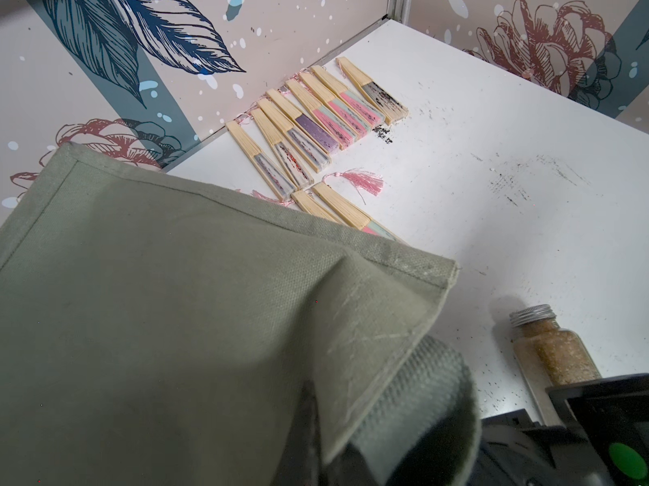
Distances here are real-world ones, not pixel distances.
1. How far does the spot at column 387, row 201 sit from the spot at column 77, row 114?
They're about 46.8 centimeters apart.
2. Please tell me the depth of the spot at column 614, row 235 as seen from the camera.
Its depth is about 37.8 centimeters.
3. Under 60 centimeters from the camera, the spot at column 539, row 392?
Yes
4. is the spot at column 633, row 155 nearer to camera compared to the spot at column 614, row 260
No
5. Distance of the spot at column 77, row 114 from the lens?
Somewhere near 38.1 centimeters.
6. Find the distance between the spot at column 637, row 351 and the spot at column 614, row 235.
About 14.5 centimeters.
